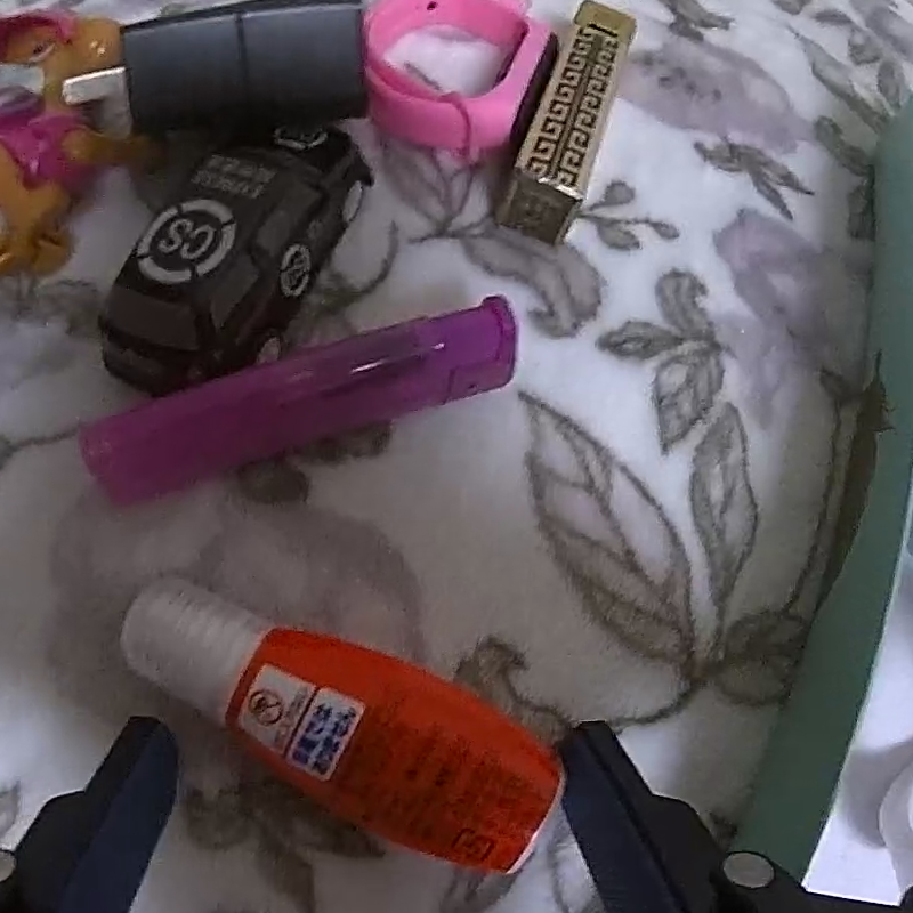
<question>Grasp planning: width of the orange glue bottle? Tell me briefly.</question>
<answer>Roughly 25 mm.</answer>
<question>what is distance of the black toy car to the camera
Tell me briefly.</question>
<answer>It's roughly 113 mm from the lens.</answer>
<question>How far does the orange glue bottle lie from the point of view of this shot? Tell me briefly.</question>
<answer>Looks like 102 mm.</answer>
